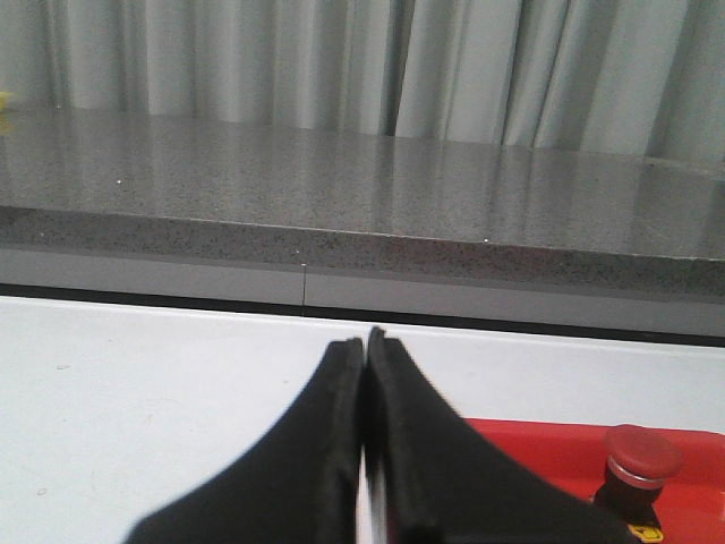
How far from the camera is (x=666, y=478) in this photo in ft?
0.944

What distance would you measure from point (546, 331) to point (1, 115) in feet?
3.232

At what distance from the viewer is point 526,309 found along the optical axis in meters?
0.583

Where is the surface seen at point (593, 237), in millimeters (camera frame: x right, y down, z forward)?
(245, -10, 596)

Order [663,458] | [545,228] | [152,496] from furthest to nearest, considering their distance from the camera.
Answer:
[545,228] > [152,496] > [663,458]

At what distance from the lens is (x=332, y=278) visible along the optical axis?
1.859ft

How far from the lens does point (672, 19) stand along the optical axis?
1.094m

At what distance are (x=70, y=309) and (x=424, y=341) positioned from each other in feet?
1.147

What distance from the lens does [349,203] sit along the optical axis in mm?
637

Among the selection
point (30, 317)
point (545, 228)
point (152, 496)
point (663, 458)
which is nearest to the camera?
point (663, 458)

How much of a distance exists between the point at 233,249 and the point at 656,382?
41.7cm

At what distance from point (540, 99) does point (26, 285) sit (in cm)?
99.1

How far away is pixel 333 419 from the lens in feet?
0.271

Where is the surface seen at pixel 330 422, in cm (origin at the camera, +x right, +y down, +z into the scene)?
(-0.5, 2.6, 8.2)

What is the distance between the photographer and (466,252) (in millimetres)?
547

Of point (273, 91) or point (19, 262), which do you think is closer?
point (19, 262)

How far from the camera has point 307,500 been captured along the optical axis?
0.062 m

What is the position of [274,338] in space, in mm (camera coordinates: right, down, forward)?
(-85, 87, 529)

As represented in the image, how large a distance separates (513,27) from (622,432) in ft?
3.143

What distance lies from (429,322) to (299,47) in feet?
2.246

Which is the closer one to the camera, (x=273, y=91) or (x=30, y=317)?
(x=30, y=317)

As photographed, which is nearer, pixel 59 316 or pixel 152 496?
pixel 152 496

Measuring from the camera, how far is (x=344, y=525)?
67 mm
